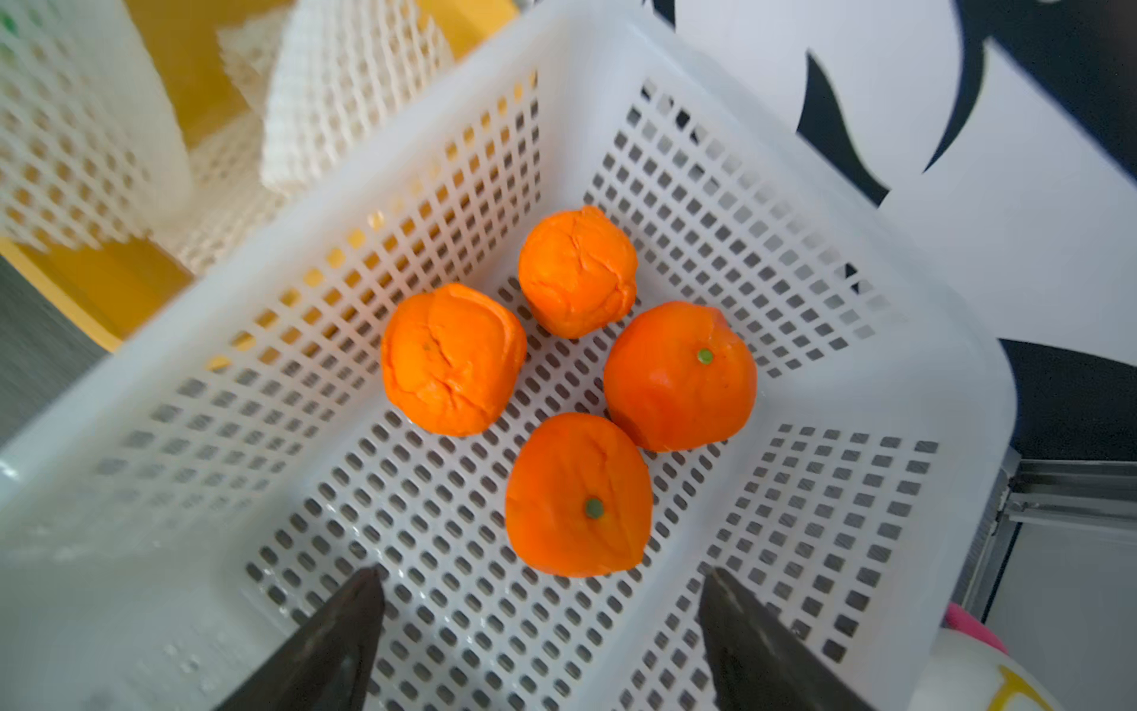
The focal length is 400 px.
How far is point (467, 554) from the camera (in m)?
0.221
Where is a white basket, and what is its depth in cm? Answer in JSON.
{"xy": [211, 492], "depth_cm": 17.1}
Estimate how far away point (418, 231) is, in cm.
18.0
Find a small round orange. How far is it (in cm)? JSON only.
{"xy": [578, 490], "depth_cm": 17.1}
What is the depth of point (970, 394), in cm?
17.1
